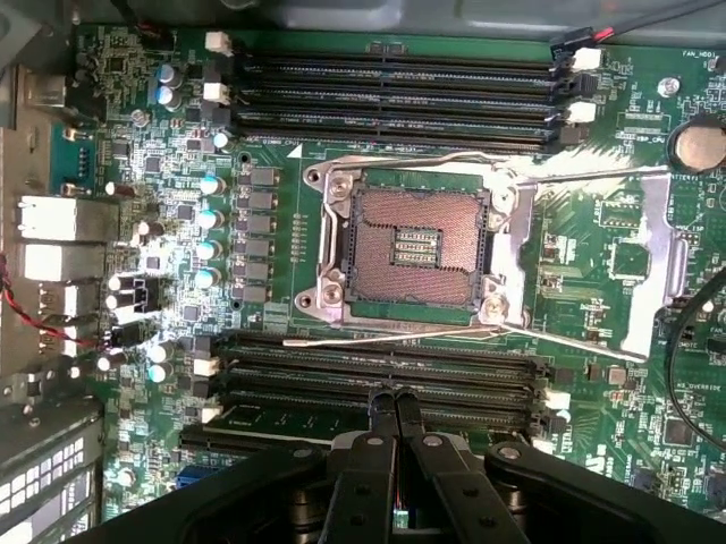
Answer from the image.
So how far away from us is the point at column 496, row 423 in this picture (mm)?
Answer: about 196 millimetres
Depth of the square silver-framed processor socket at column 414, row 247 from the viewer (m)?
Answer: about 0.197 metres
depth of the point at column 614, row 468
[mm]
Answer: about 197 millimetres
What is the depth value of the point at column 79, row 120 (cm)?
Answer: about 20.1 centimetres
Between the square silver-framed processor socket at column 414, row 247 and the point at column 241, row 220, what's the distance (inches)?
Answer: about 3.1 inches
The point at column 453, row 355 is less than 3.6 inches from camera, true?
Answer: no
